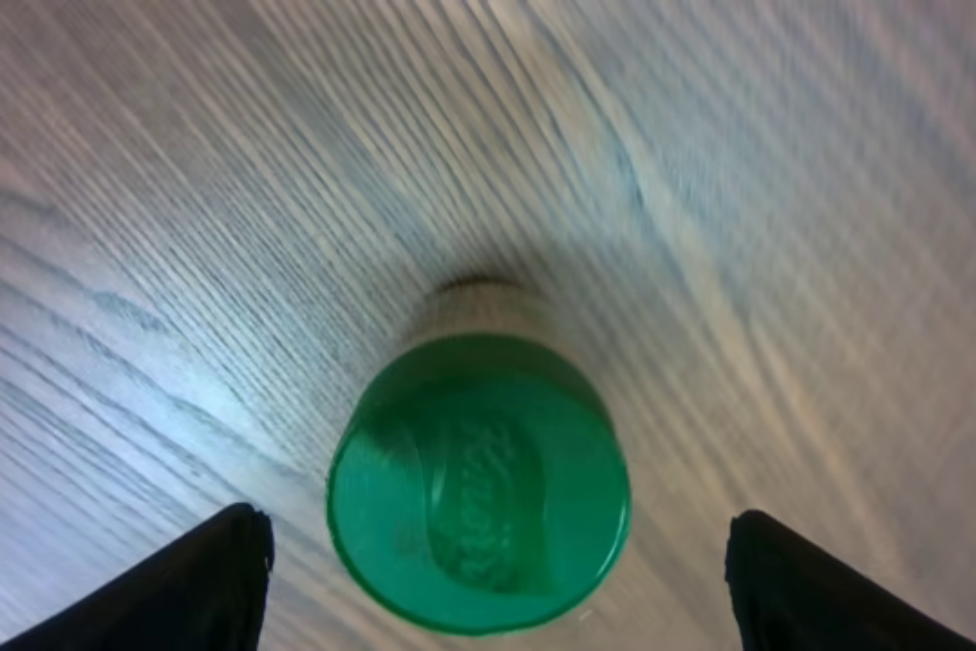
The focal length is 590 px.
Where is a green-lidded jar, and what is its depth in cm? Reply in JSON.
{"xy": [478, 496], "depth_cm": 11.9}
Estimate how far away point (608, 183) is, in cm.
18.9
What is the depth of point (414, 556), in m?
0.121
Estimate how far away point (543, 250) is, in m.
0.194
